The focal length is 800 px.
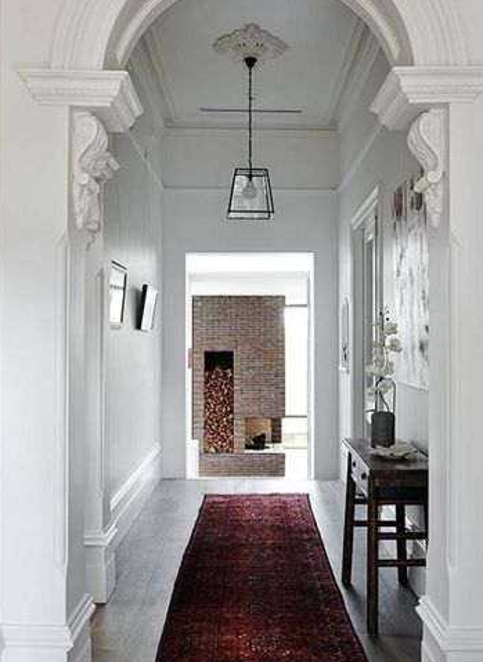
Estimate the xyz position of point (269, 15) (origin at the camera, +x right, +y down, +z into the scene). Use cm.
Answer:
(18, -207, 527)

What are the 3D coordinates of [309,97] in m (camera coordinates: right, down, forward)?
(0.60, -2.05, 7.04)

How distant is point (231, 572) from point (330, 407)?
12.1 feet

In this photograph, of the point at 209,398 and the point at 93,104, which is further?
the point at 209,398

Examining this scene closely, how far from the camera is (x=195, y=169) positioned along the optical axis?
312 inches

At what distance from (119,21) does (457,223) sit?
134 cm

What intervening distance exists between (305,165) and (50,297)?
5682 mm

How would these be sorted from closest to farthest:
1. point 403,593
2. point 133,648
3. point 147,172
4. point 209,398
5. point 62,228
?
point 62,228 < point 133,648 < point 403,593 < point 147,172 < point 209,398

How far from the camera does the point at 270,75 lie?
6.47m

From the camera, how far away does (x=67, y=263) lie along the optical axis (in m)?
2.65

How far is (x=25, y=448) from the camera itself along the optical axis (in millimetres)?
2644

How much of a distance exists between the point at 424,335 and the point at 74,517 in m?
2.06

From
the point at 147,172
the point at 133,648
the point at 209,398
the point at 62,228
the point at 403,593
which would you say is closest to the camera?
the point at 62,228

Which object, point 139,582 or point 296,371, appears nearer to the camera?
point 139,582

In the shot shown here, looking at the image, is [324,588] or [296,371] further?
[296,371]

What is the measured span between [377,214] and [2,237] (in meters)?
3.39

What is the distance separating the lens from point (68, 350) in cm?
267

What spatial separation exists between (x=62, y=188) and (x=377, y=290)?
11.7ft

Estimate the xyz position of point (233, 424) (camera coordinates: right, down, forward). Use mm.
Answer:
(-136, 1549, 13236)

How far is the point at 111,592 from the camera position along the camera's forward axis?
407 centimetres

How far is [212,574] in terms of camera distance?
446cm

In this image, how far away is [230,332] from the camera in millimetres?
13218

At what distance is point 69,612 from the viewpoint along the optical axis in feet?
8.77
